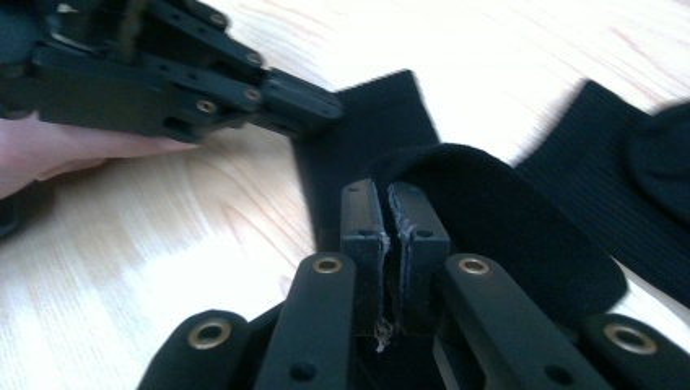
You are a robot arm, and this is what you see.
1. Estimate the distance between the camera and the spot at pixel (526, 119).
7.1 inches.
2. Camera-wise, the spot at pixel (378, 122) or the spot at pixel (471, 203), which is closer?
The spot at pixel (471, 203).
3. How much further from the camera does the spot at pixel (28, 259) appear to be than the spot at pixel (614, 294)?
2.2 inches.
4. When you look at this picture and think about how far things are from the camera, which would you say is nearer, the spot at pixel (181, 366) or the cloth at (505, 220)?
The spot at pixel (181, 366).
